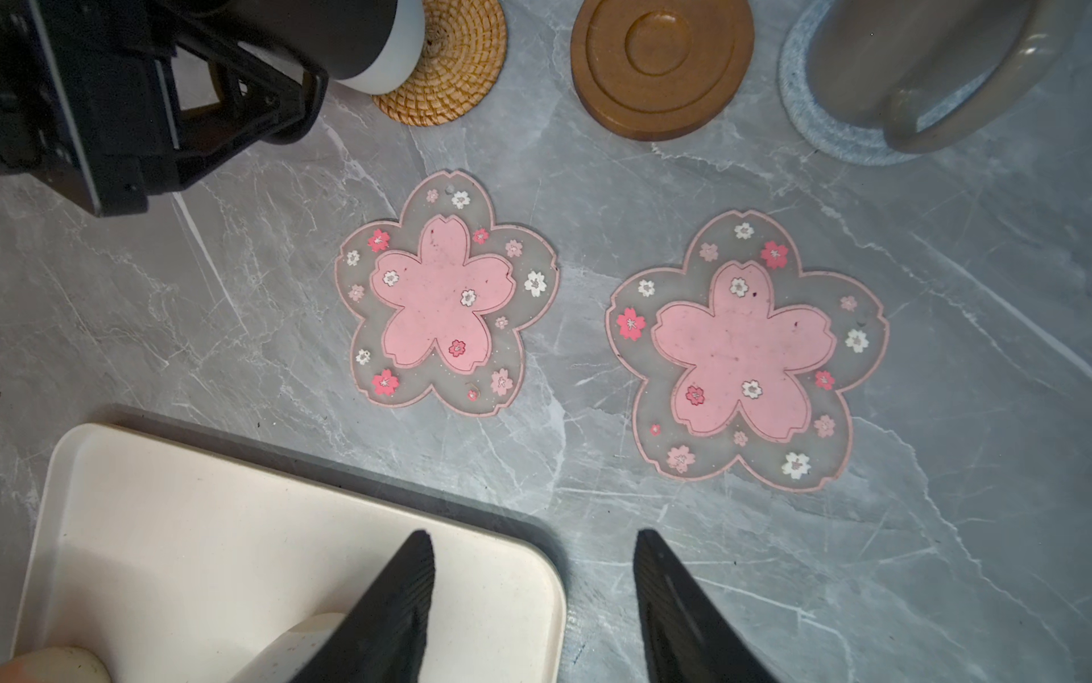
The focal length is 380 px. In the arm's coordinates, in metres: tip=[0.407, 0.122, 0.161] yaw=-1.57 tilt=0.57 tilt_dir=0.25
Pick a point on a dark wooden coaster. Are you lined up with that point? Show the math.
Dark wooden coaster: at (661, 64)
Where the gripper would land: (566, 438)
Gap right in the image ≈ 0.062 m
Gap up in the image ≈ 0.218 m
Image right, in the arm's axes = (cos(yaw), sin(yaw)) = (cos(-1.57), sin(-1.57)) = (0.001, -1.000)
Image up, in the arm's axes = (-sin(yaw), cos(yaw)) = (1.000, 0.001)
Move = gap right × image right + gap up × image up = 0.062 × (0.001, -1.000) + 0.218 × (1.000, 0.001) = (0.218, -0.062) m
Goal = tip + move = (0.407, 0.122) + (0.218, -0.062) = (0.625, 0.060) m
Length of the move = √(0.218² + (-0.062)²) = 0.227 m
Lined up (within 0.02 m)? 0.227 ≥ 0.02, so no
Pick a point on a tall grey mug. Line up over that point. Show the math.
Tall grey mug: at (922, 58)
Where the gripper would land: (566, 438)
Gap right in the image ≈ 0.164 m
Gap up in the image ≈ 0.170 m
Image right, in the arm's axes = (cos(yaw), sin(yaw)) = (cos(-1.57), sin(-1.57)) = (0.001, -1.000)
Image up, in the arm's axes = (-sin(yaw), cos(yaw)) = (1.000, 0.001)
Move = gap right × image right + gap up × image up = 0.164 × (0.001, -1.000) + 0.170 × (1.000, 0.001) = (0.170, -0.164) m
Goal = tip + move = (0.407, 0.122) + (0.170, -0.164) = (0.577, -0.042) m
Length of the move = √(0.170² + (-0.164)²) = 0.236 m
Lined up to begin with (within 0.02 m)? 0.236 ≥ 0.02, so no
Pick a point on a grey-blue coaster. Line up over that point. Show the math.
Grey-blue coaster: at (828, 135)
Where the gripper would land: (566, 438)
Gap right in the image ≈ 0.155 m
Gap up in the image ≈ 0.167 m
Image right, in the arm's axes = (cos(yaw), sin(yaw)) = (cos(-1.57), sin(-1.57)) = (0.001, -1.000)
Image up, in the arm's axes = (-sin(yaw), cos(yaw)) = (1.000, 0.001)
Move = gap right × image right + gap up × image up = 0.155 × (0.001, -1.000) + 0.167 × (1.000, 0.001) = (0.167, -0.155) m
Goal = tip + move = (0.407, 0.122) + (0.167, -0.155) = (0.574, -0.033) m
Length of the move = √(0.167² + (-0.155)²) = 0.228 m
Lined up to begin with (within 0.02 m)? 0.228 ≥ 0.02, so no
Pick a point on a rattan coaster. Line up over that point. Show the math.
Rattan coaster: at (461, 71)
Where the gripper would land: (566, 438)
Gap right in the image ≈ -0.069 m
Gap up in the image ≈ 0.228 m
Image right, in the arm's axes = (cos(yaw), sin(yaw)) = (cos(-1.57), sin(-1.57)) = (0.001, -1.000)
Image up, in the arm's axes = (-sin(yaw), cos(yaw)) = (1.000, 0.001)
Move = gap right × image right + gap up × image up = -0.069 × (0.001, -1.000) + 0.228 × (1.000, 0.001) = (0.228, 0.069) m
Goal = tip + move = (0.407, 0.122) + (0.228, 0.069) = (0.635, 0.191) m
Length of the move = √(0.228² + 0.069²) = 0.238 m
Lined up to begin with (within 0.02 m)? 0.238 ≥ 0.02, so no
